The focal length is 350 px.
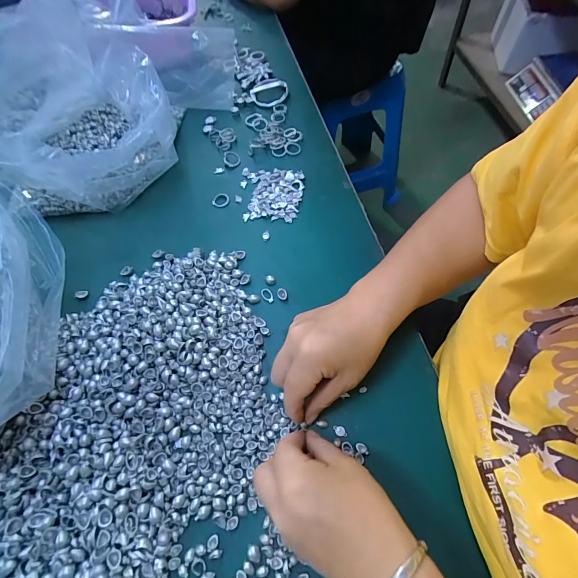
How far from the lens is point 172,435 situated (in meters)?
0.31

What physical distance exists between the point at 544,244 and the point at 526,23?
1.30 metres

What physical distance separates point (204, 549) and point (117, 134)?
0.47 m

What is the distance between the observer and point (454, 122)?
133.5 centimetres

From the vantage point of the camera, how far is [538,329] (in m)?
0.21

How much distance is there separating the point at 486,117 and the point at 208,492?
1551 millimetres

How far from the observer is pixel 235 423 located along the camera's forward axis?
0.32m

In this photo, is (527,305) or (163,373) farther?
(163,373)

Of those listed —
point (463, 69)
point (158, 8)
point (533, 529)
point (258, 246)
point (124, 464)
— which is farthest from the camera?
point (463, 69)

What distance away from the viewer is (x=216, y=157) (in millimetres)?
498

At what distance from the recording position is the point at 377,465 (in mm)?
291

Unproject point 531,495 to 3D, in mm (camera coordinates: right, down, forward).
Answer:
(129, 110, 187)

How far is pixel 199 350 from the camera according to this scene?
0.34 metres

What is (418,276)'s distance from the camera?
0.31 meters

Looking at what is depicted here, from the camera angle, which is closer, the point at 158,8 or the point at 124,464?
the point at 124,464

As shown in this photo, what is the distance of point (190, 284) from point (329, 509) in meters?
0.25

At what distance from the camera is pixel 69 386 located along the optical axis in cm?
34.2

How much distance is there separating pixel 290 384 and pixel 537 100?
1312 mm

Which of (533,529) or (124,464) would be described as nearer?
(533,529)

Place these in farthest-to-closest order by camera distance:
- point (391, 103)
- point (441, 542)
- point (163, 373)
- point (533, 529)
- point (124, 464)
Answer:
point (391, 103)
point (163, 373)
point (124, 464)
point (441, 542)
point (533, 529)

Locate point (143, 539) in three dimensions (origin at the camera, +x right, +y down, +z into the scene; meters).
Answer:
(-0.112, 0.193, 0.270)

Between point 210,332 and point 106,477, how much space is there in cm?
14.7

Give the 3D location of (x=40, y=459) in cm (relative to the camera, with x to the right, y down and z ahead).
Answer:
(-21.6, 14.8, 30.5)
